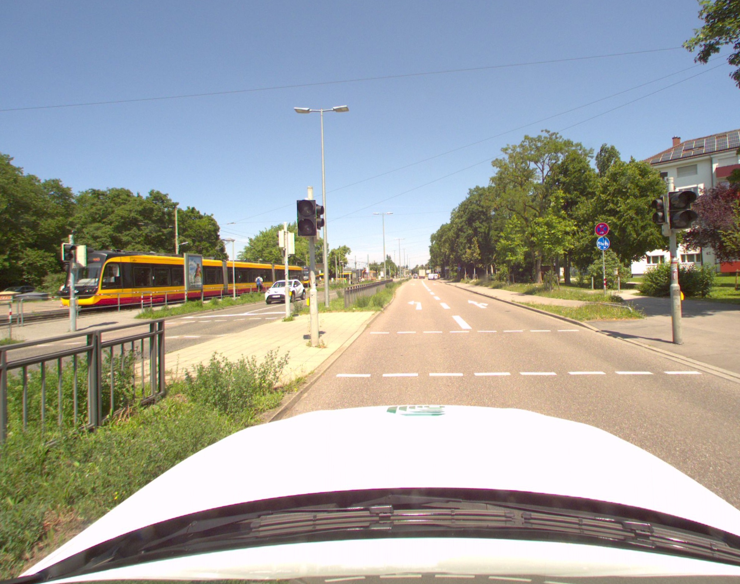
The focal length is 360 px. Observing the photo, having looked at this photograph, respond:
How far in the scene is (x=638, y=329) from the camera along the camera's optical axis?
818 centimetres

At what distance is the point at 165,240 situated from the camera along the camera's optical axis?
192 ft

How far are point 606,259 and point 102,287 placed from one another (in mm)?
32036

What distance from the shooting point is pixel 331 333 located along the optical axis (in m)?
9.33

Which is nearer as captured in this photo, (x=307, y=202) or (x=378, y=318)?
(x=307, y=202)

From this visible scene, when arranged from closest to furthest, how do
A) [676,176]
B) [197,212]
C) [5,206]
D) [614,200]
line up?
1. [614,200]
2. [676,176]
3. [5,206]
4. [197,212]

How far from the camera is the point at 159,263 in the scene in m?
26.3

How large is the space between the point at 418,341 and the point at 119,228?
58948mm

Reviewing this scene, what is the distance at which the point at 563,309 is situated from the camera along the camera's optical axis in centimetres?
1202

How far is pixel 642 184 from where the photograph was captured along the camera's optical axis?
2401cm

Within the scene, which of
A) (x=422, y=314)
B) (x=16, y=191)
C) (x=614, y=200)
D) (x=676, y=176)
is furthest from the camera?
(x=16, y=191)

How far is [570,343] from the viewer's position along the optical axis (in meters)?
7.30

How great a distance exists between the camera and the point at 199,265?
2108 centimetres

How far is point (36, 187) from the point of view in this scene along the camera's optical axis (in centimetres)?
6834

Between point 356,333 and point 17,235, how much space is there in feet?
263

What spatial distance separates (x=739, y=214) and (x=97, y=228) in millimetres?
67778

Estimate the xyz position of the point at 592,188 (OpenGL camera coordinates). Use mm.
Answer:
(22265, 10124, -32739)

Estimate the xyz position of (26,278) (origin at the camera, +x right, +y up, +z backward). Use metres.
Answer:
(-55.67, 2.51, -65.97)

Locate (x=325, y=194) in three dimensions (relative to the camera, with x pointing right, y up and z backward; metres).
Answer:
(-1.82, 4.14, -15.50)

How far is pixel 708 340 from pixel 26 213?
287ft

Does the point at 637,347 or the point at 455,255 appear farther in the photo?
the point at 455,255

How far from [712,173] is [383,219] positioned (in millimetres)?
38812

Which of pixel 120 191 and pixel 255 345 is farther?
pixel 120 191
